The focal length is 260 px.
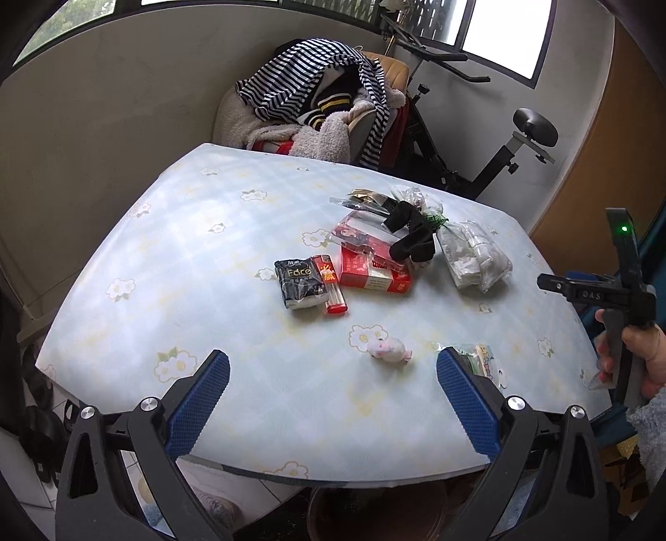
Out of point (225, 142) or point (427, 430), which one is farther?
point (225, 142)

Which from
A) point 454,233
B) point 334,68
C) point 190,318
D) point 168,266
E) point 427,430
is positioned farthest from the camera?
point 334,68

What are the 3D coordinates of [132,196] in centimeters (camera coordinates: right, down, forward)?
(-81.1, -32.8, 77.9)

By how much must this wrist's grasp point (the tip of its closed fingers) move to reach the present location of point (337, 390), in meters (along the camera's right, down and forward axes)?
(0.006, 0.070, 0.090)

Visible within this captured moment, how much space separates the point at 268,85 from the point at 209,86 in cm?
26.0

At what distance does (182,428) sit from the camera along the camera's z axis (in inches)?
2.48

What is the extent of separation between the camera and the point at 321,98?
2.161 ft

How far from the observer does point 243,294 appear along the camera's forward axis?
0.892 ft

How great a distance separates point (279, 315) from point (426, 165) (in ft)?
3.316

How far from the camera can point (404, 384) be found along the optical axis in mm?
234

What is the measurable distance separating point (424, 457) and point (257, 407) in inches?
6.44

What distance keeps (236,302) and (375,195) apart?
0.819ft

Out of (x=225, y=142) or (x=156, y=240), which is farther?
(x=225, y=142)

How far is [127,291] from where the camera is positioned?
9.31 inches

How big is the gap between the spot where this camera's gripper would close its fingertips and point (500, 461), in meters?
0.100

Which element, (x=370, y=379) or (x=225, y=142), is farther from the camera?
(x=225, y=142)

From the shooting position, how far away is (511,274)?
0.395m

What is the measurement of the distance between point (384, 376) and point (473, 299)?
194 mm

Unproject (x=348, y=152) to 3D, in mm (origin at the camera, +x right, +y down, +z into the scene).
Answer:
(46, -337, 640)

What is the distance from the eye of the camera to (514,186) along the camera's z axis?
0.958 meters

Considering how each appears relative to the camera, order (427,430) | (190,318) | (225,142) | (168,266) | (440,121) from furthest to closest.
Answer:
(440,121) → (225,142) → (168,266) → (190,318) → (427,430)

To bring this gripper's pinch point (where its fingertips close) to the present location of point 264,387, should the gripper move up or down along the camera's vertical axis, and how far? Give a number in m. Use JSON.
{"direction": "down", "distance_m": 0.065}

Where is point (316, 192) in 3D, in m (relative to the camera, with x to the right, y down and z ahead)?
(-0.027, -0.149, 0.439)

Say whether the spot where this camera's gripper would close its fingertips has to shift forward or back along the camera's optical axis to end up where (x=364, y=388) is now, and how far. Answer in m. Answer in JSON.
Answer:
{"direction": "forward", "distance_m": 0.095}

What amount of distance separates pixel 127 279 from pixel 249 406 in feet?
0.728

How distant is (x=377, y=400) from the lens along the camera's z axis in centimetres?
21.9

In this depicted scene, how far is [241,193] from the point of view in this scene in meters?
0.400
